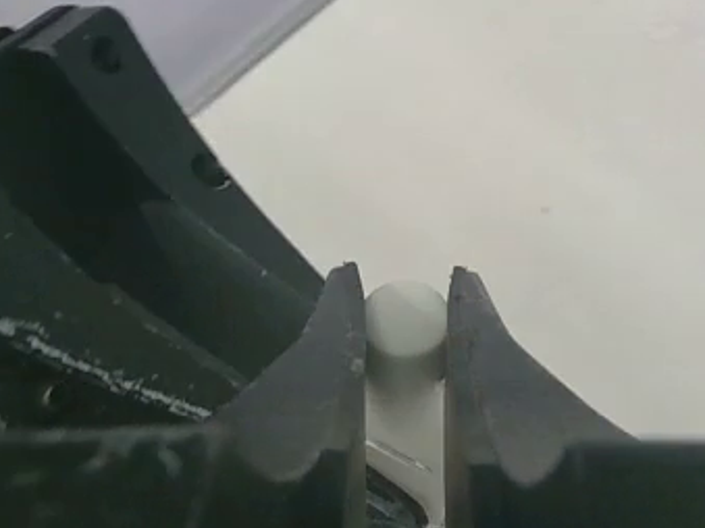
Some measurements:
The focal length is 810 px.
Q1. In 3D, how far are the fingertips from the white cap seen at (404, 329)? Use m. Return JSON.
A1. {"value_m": 0.018}

